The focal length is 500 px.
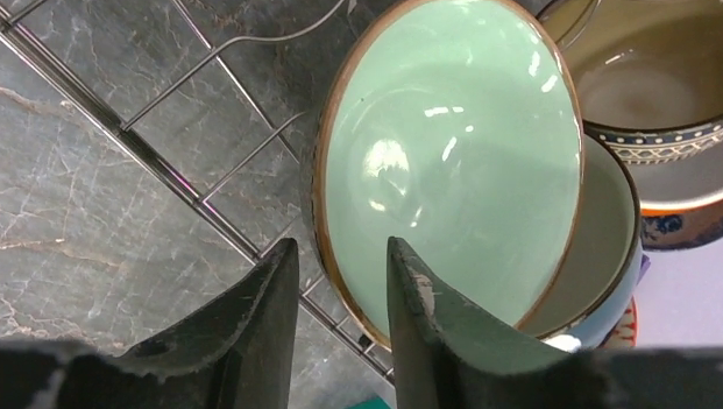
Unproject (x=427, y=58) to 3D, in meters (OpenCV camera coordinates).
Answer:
(0.023, -0.050, 0.172)

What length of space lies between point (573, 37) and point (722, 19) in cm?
6.8

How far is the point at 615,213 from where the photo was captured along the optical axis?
0.19 meters

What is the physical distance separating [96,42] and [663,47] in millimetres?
276

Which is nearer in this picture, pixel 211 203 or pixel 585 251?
pixel 585 251

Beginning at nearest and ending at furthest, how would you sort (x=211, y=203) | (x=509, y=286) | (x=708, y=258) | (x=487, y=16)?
(x=487, y=16)
(x=509, y=286)
(x=211, y=203)
(x=708, y=258)

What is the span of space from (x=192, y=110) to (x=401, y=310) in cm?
14.3

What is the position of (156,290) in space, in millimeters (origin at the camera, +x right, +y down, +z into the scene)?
(-96, 40, 234)

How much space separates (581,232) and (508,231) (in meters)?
0.03

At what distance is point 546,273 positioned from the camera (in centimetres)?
18.8

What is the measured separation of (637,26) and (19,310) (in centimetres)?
33.0

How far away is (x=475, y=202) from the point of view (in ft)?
0.65

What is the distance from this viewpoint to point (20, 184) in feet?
0.57

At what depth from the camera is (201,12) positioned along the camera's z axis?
187 millimetres

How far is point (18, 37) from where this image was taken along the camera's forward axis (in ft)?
0.51

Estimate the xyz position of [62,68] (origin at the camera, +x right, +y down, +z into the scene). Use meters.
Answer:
(-0.102, -0.047, 0.166)

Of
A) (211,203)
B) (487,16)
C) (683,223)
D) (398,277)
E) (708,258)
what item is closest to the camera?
(398,277)

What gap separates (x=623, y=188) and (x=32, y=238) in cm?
22.7

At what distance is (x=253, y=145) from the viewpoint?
0.756 feet

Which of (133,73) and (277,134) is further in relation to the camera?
(277,134)

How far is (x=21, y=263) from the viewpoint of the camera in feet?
0.62

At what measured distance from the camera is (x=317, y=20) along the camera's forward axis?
221 mm
